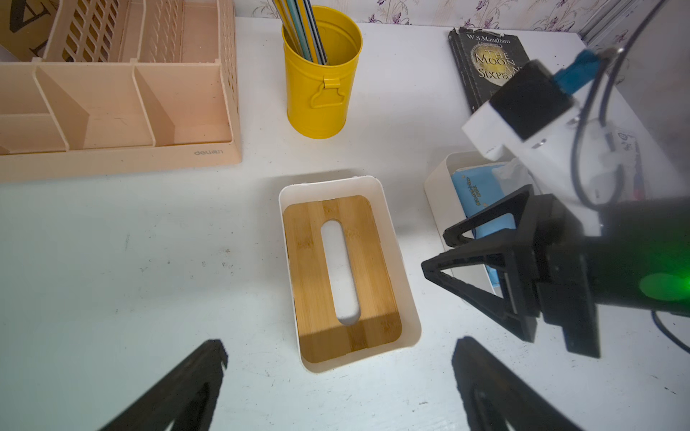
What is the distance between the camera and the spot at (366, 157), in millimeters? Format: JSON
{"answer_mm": 363}
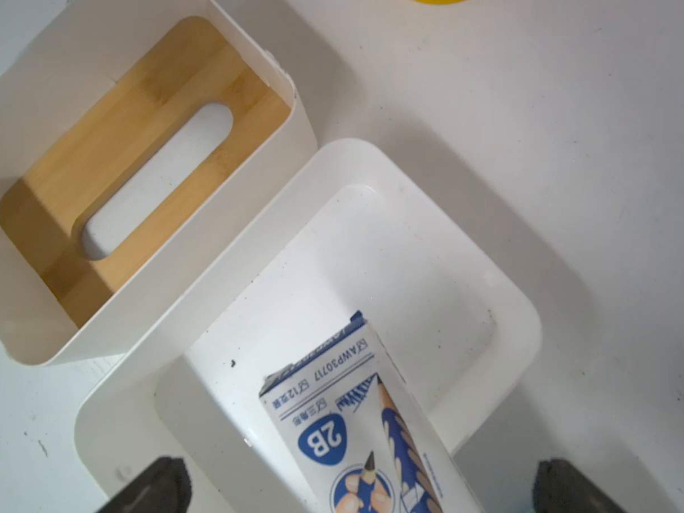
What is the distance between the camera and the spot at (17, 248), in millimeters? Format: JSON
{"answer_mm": 233}
